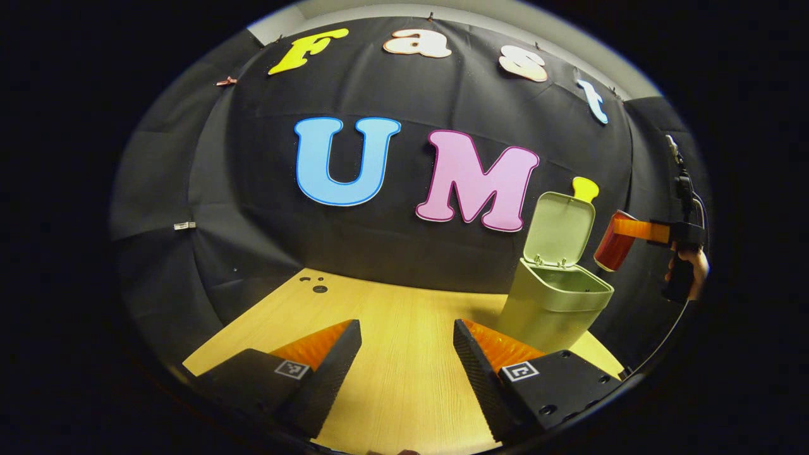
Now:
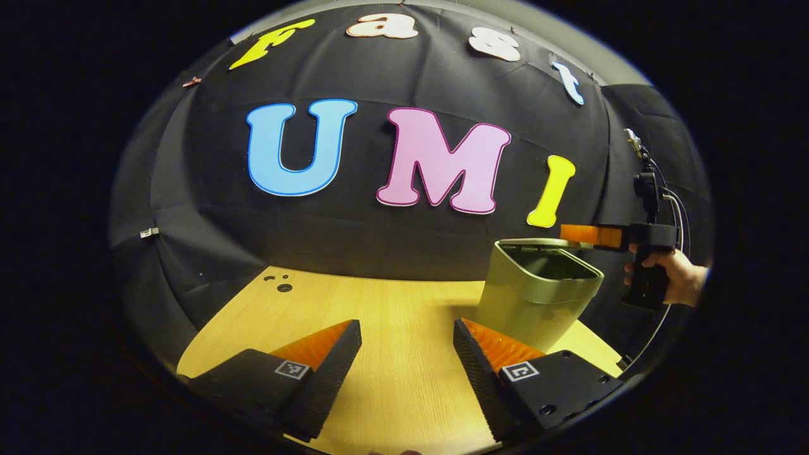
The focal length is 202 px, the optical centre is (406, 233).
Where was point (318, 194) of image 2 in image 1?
[362, 206]
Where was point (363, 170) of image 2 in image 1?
[403, 184]
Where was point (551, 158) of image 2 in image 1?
[576, 179]
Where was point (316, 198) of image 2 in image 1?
[360, 209]
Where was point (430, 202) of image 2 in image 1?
[463, 219]
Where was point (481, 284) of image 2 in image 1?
[505, 297]
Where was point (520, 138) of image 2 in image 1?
[547, 160]
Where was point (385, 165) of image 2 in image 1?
[425, 183]
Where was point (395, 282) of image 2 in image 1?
[425, 291]
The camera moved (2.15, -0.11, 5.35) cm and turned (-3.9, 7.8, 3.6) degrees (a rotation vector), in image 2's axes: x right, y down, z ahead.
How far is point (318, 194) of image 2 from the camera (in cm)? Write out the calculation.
Same point in image 1: (362, 206)
Lens distortion: too large to triangulate
Depth by eye ≈ 50.1 cm
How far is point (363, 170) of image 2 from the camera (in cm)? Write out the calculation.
Same point in image 1: (403, 184)
Lens distortion: too large to triangulate
Depth by eye ≈ 48.6 cm
